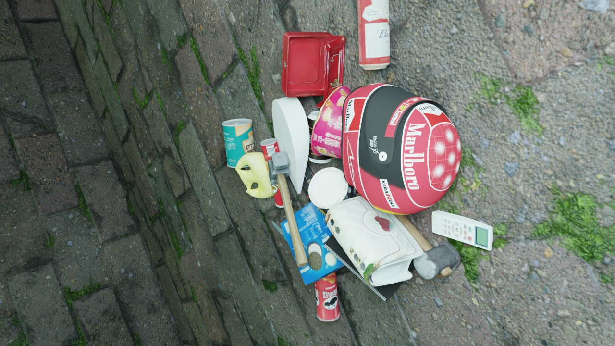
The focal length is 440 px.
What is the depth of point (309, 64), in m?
1.01
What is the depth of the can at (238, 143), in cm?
147.7
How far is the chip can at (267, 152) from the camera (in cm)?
136.8
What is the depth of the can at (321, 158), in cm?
117.3
